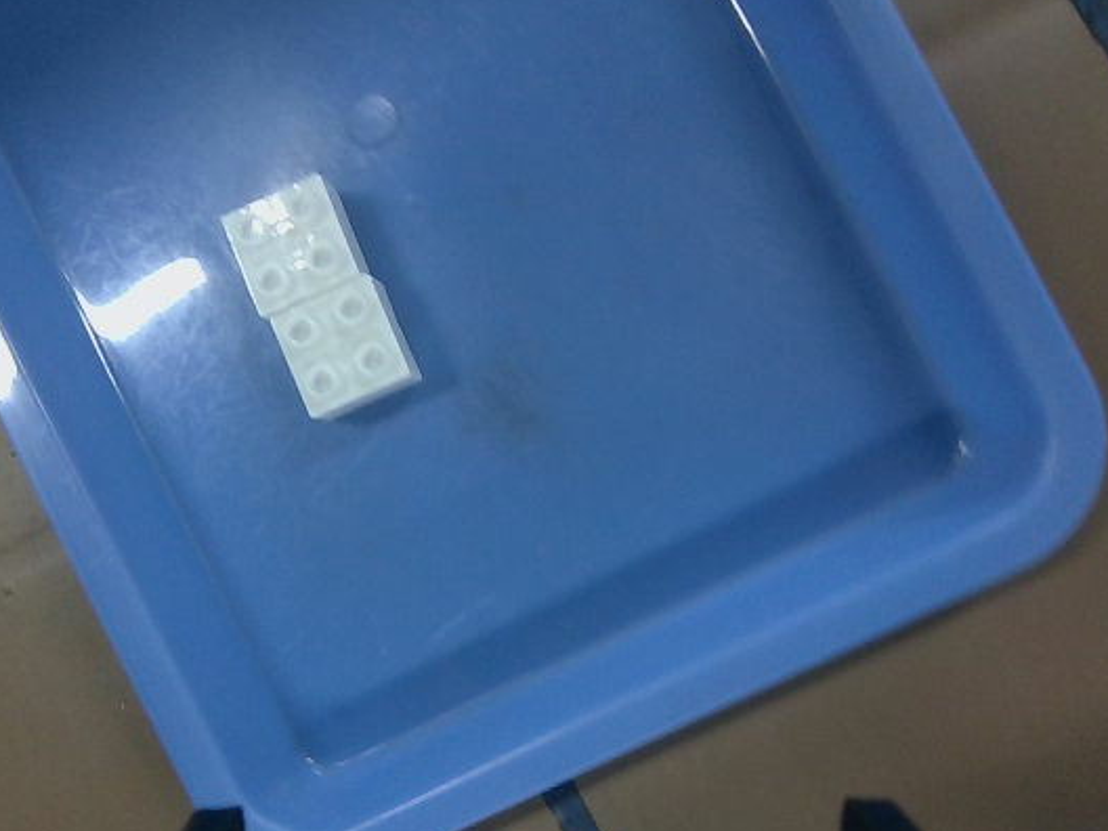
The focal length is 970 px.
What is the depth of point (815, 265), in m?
0.277
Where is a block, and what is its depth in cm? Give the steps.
Position in the image: (343, 343)
Edges: (321, 293), (368, 401)
Span in pixels = √((368 − 321)² + (401 − 293)²) = 118 px
Actual span ≈ 3.3 cm
Distance from the camera = focal length × actual span / span in pixels = 970 × 3.3 / 118 = 27.1 cm
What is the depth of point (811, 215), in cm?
27.7
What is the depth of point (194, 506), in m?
0.303
